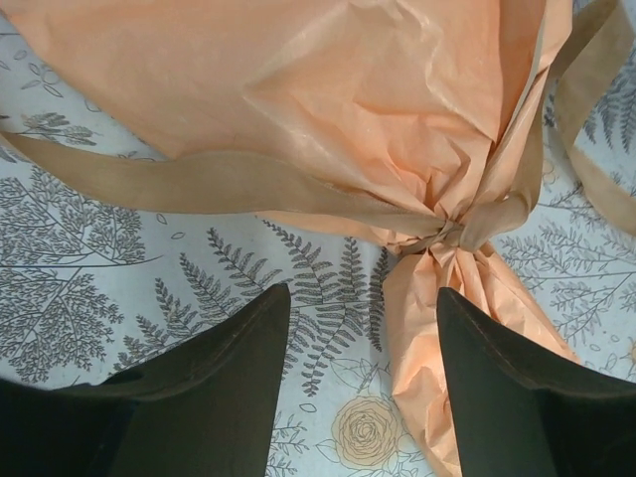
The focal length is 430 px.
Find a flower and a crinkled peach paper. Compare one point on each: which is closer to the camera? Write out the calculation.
Flower: at (368, 426), depth: about 23.6 cm
Crinkled peach paper: at (380, 91), depth: about 18.3 cm
Compare the depths: 18.3 < 23.6
Answer: crinkled peach paper
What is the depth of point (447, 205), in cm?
20.1
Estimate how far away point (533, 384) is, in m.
0.070
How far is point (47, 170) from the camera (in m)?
0.210
